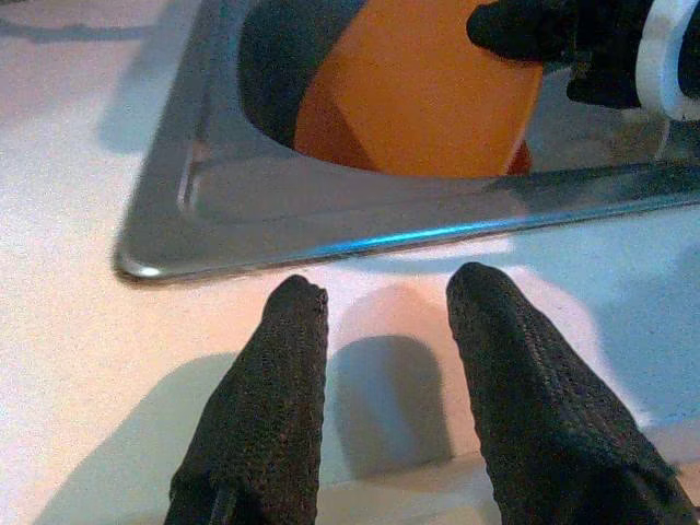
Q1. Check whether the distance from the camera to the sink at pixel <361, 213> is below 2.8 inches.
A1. no

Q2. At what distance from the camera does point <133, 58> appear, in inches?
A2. 10.6 inches

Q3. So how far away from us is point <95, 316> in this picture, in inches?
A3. 5.3 inches

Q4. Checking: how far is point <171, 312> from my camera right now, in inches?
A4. 5.3 inches

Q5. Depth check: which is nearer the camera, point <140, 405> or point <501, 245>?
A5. point <140, 405>

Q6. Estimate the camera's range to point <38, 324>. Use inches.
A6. 5.3 inches

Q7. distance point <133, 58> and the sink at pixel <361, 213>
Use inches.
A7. 8.2 inches

